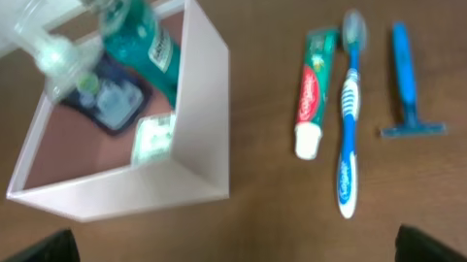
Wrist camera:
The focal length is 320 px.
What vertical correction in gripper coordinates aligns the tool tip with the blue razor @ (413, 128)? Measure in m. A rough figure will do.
down by 0.03

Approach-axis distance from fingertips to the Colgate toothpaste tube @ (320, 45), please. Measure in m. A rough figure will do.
0.25

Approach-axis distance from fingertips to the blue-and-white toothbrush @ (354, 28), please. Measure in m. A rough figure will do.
0.24

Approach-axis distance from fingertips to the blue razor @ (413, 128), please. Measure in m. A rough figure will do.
0.15

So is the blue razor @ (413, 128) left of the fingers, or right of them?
right

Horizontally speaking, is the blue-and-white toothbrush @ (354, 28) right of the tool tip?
yep

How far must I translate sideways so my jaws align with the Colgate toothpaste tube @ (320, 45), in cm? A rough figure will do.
right by 9

